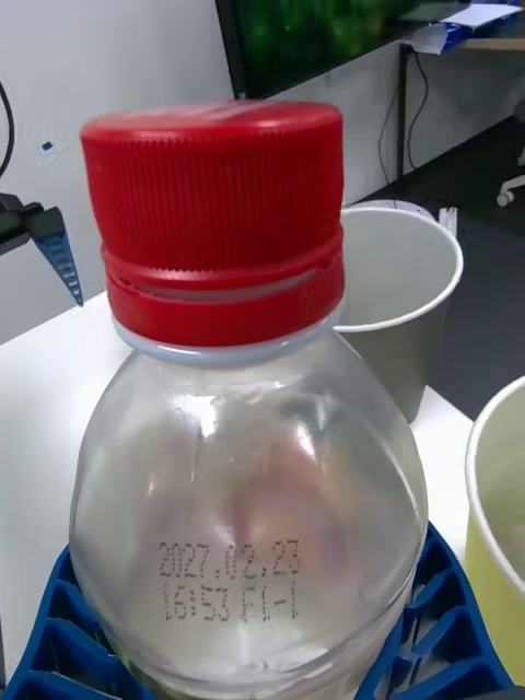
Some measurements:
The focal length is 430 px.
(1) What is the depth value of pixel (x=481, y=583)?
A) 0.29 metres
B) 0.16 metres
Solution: A
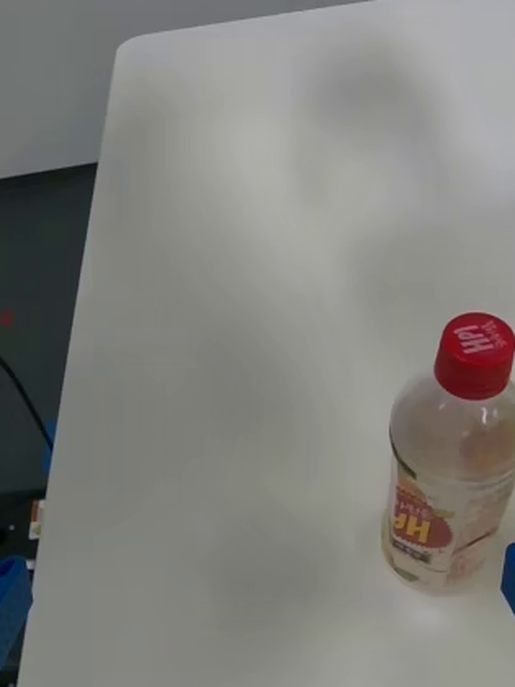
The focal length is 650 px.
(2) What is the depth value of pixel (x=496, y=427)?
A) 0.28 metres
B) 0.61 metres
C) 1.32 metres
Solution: A
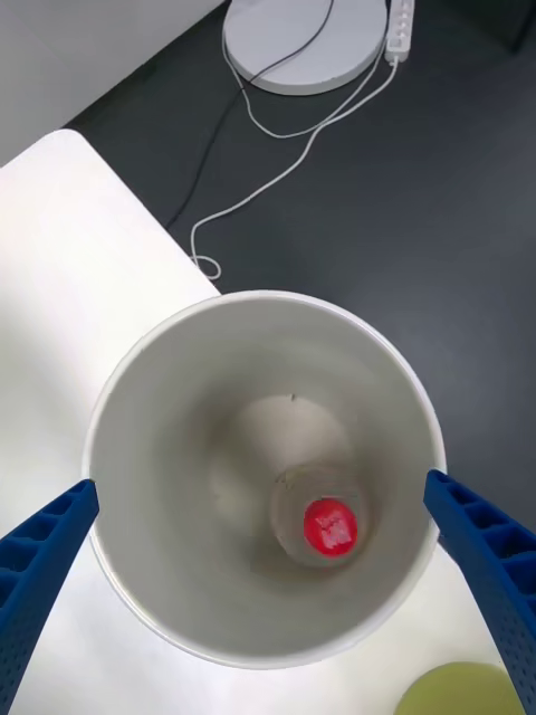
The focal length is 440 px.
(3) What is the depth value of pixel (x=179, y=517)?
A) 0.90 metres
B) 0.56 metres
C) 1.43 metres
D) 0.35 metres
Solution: D
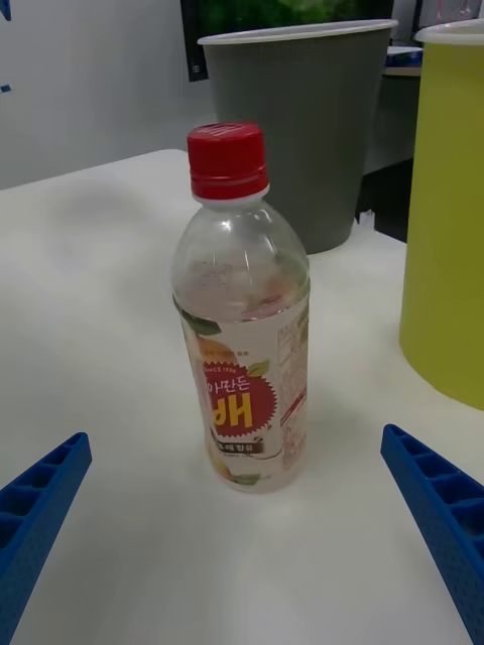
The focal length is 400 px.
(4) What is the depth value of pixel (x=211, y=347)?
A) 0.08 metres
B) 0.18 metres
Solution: B
